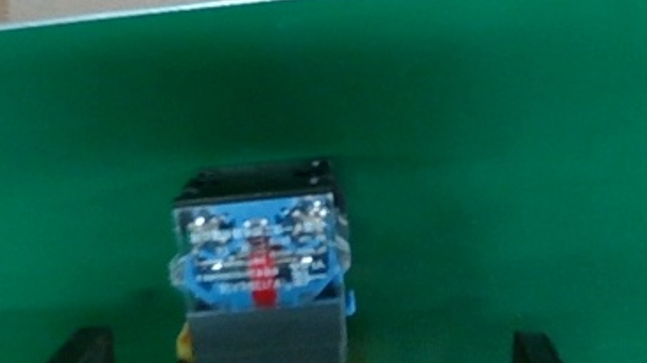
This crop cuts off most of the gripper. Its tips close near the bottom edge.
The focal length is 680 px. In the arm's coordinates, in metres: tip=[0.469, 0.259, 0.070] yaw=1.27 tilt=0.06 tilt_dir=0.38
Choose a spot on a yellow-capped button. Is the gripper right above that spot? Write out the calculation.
Yellow-capped button: at (265, 319)
Where the gripper would land: (319, 349)
Error right in the image: about -0.011 m
Error up in the image: about 0.021 m
Image right, in the arm's axes = (cos(yaw), sin(yaw)) = (cos(1.27), sin(1.27)) = (0.296, 0.955)
Image up, in the arm's axes = (-sin(yaw), cos(yaw)) = (-0.955, 0.296)
Move = error right * image right + error up * image up = -0.011 * (0.296, 0.955) + 0.021 * (-0.955, 0.296) = (-0.023, -0.004) m
Target = tip + move = (0.469, 0.259) + (-0.023, -0.004) = (0.446, 0.255) m
Length of the move = sqrt((-0.023)^2 + (-0.004)^2) = 0.023 m
Lined up (within 0.02 m)? 0.023 >= 0.02, so no
